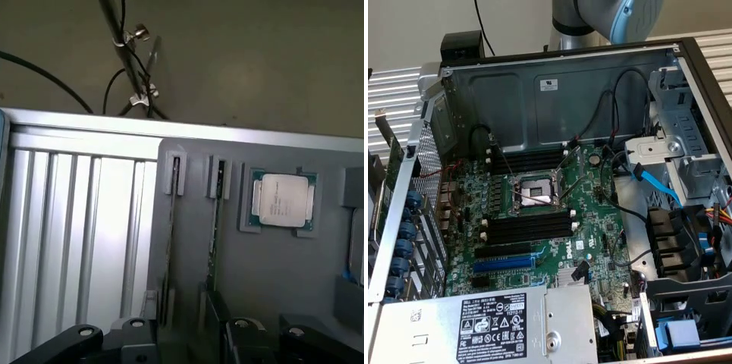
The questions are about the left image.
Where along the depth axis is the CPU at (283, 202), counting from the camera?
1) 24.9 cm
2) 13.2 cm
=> 1
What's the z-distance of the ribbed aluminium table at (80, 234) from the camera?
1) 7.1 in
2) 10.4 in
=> 2
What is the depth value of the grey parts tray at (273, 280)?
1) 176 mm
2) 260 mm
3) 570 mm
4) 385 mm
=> 2
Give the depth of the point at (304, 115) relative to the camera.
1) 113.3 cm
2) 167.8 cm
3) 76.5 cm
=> 1
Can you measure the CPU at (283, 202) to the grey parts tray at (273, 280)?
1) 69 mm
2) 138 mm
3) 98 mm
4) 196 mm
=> 1
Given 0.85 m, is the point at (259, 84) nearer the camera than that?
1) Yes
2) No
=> 2
